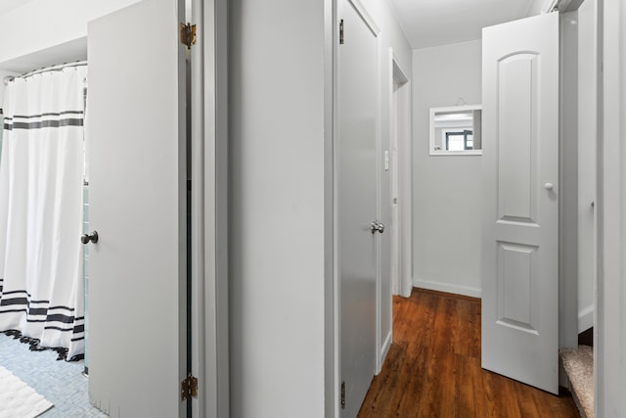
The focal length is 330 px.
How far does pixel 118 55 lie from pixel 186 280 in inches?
45.3

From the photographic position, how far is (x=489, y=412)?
5.66ft

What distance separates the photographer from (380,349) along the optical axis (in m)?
2.10

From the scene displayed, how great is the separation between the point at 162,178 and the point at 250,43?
0.69 meters

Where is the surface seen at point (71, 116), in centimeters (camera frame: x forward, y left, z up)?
(230, 169, 65)

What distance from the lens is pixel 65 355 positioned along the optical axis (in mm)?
2268

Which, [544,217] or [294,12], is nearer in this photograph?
[294,12]

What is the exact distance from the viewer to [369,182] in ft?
6.15

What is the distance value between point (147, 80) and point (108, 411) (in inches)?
66.9

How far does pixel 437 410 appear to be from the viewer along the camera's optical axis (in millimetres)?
1744

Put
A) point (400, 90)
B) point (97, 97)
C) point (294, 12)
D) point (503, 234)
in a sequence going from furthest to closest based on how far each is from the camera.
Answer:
1. point (400, 90)
2. point (503, 234)
3. point (97, 97)
4. point (294, 12)

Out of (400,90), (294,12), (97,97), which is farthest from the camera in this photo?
(400,90)

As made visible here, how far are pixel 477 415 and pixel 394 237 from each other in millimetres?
1906

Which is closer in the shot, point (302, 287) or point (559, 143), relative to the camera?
point (302, 287)

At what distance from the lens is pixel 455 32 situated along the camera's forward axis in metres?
3.04

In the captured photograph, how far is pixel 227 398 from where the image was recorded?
1406 mm

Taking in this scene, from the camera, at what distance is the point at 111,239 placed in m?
1.67

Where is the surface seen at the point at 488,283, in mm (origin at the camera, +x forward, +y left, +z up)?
(2123, -1137, -481)

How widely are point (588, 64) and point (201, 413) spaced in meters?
2.70

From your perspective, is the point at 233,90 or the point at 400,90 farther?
the point at 400,90

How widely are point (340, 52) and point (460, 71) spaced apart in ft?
7.97

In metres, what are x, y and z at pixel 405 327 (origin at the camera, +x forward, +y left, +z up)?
(2.75, -0.77, -0.99)

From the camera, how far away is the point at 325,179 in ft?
3.99
